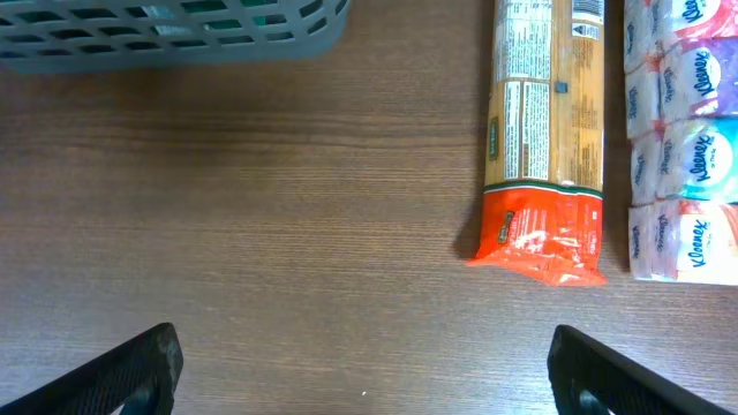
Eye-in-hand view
- For the orange pack located at (542, 219), what's the left/right correction for the gripper? Answer in a sentence.
- In the left-right direction, the orange pack located at (542, 219) is displaced from the claw by 12.1 cm right.
- For the multicoloured pack located at (698, 166), what's the left/right correction for the gripper? Answer in a sentence.
- In the left-right direction, the multicoloured pack located at (698, 166) is displaced from the claw by 20.8 cm right.
- How far in front of the end effector tip, along its axis, is the multicoloured pack located at (698, 166)? Answer in a sentence.
- Only counting the approach direction, the multicoloured pack located at (698, 166) is forward of the fingertip plane by 15.2 cm.
